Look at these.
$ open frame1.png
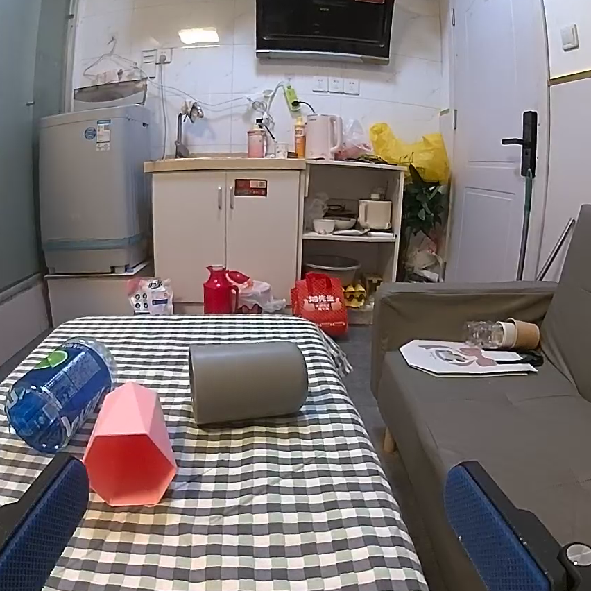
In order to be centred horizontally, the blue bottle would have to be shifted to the right.
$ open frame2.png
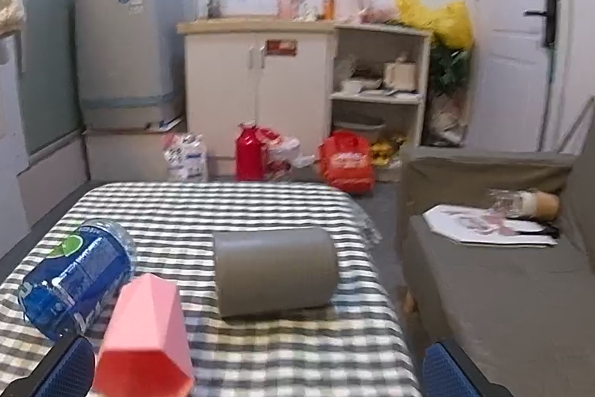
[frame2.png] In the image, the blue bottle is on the left.
